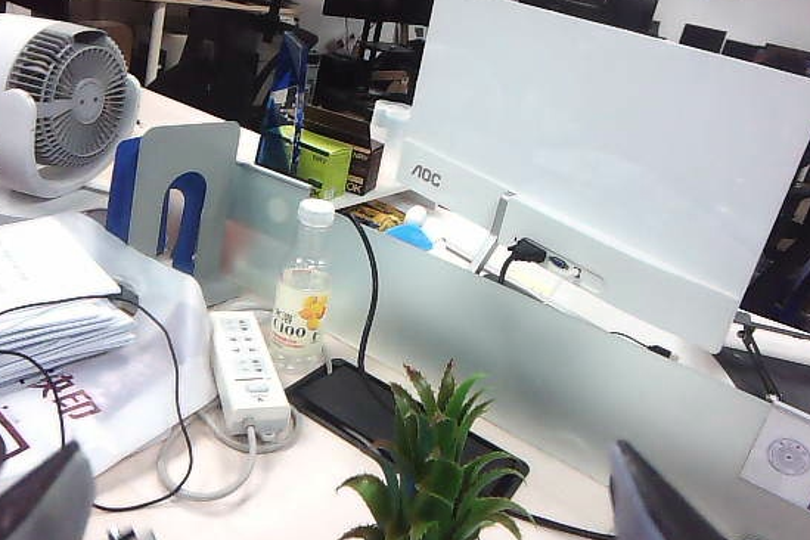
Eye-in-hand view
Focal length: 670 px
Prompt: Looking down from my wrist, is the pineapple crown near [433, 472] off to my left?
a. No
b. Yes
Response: a

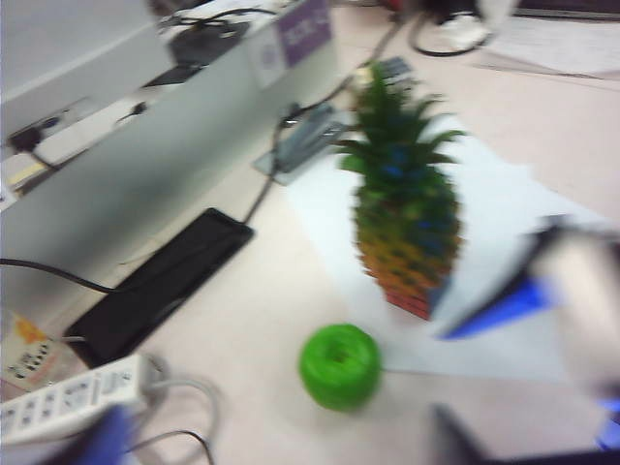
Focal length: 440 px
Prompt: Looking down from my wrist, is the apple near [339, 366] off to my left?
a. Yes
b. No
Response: b

